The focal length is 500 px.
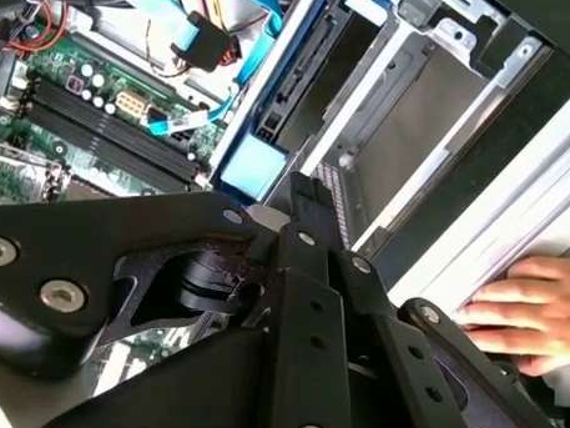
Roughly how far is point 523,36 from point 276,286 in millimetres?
151

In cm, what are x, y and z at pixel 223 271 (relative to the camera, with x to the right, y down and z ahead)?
(-1.4, 1.3, 11.3)

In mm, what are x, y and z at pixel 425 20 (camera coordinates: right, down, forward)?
(56, -77, 203)

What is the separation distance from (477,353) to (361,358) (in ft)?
0.097

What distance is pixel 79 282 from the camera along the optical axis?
2.94 inches

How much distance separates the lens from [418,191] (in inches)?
8.72

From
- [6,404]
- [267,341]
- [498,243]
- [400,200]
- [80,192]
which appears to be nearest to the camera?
[6,404]

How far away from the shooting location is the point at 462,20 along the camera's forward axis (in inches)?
7.77

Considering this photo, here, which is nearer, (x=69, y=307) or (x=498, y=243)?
(x=69, y=307)

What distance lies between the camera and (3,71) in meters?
0.355

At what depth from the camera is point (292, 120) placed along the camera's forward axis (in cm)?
22.3

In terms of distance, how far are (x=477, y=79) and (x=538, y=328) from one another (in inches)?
11.09

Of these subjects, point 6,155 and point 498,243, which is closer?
point 6,155

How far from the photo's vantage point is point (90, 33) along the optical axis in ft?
1.142

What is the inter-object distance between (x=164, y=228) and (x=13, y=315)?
0.124 ft

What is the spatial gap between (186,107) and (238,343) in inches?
12.10

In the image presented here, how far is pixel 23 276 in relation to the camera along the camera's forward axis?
7.0cm

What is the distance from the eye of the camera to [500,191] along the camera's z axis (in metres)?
0.407

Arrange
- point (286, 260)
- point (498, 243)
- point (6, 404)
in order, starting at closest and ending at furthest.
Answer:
1. point (6, 404)
2. point (286, 260)
3. point (498, 243)

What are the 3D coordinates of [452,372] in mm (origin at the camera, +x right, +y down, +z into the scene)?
(38, 36, 112)

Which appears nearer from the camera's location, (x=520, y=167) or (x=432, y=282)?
(x=520, y=167)

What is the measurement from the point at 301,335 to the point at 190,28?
107mm

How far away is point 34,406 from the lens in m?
0.065
